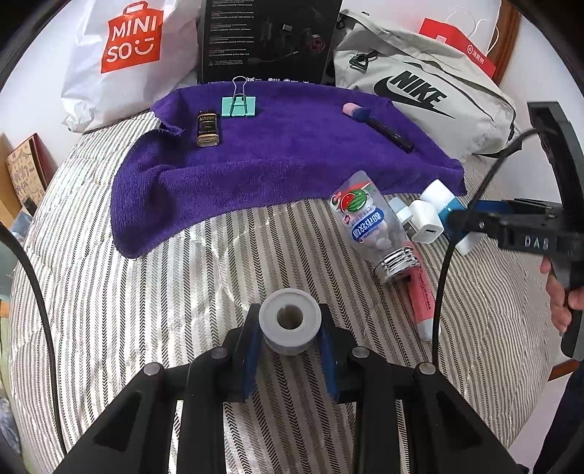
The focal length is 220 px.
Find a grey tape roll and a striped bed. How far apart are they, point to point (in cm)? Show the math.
Grey tape roll: at (290, 321), depth ≈ 10.6 cm
Striped bed: at (146, 310), depth ≈ 11.7 cm
Difference in the image plane ≈ 9.0 cm
Depth difference = 11.7 - 10.6 = 1.1 cm
Straight-line distance = √(difference in the image plane² + depth difference²) = √(9.0² + 1.1²) = 9.1 cm
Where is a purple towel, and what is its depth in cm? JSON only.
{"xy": [274, 160], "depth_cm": 14.5}
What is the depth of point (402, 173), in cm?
18.0
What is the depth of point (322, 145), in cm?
22.3
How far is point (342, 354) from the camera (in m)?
0.077
